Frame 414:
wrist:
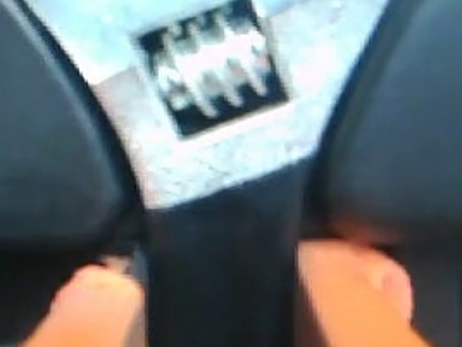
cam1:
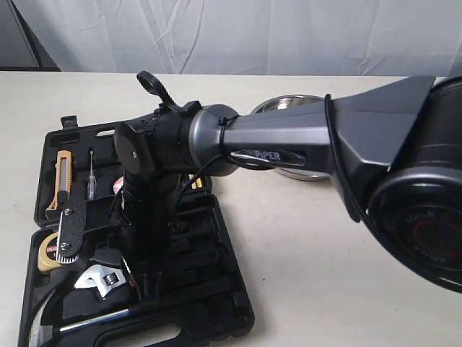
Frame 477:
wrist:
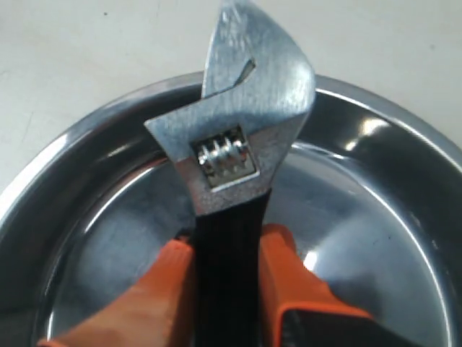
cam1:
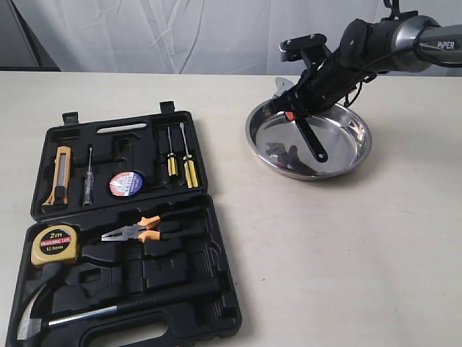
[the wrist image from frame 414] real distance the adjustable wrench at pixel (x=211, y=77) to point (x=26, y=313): 0.047 m.
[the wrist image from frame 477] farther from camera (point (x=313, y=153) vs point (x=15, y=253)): Point (x=313, y=153).
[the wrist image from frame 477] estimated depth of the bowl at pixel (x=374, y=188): 0.169 m.
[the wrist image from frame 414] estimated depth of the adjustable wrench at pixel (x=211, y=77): 0.106 m.
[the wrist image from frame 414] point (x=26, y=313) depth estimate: 0.127 m.
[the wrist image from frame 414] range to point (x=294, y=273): 0.111 m.
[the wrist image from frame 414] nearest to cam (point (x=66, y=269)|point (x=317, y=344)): Point (x=317, y=344).
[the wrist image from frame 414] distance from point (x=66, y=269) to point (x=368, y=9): 0.057 m.
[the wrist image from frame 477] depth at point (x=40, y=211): 0.149 m.
